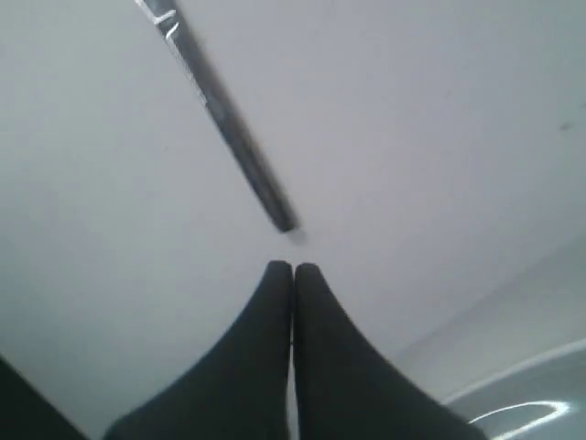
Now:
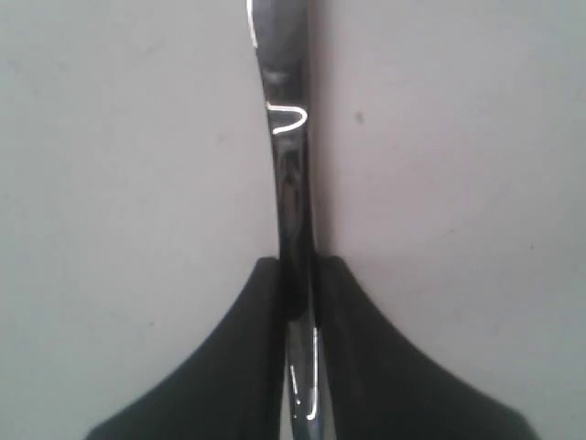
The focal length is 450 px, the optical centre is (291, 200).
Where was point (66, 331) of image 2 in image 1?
[139, 199]
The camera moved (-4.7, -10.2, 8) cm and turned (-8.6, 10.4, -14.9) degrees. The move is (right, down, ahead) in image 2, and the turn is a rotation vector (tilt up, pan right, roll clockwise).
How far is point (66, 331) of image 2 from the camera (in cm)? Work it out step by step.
In image 1: (139, 199)
Lens distortion: small
With the camera's turn undone = (139, 199) rotated by (8.6, -10.4, 14.9) degrees = (53, 74)
Shift in y = 74 − 331 = -257 px
Pixels from centre = 74 − 200 = -126 px
Depth = (focal length × move down − pixels from centre × move ahead) / shift = (450 × (-10.2) − (-126) × 8) / (-257) = (-4590 − (-1008)) / (-257) = -3582 / (-257) = 13.9 cm
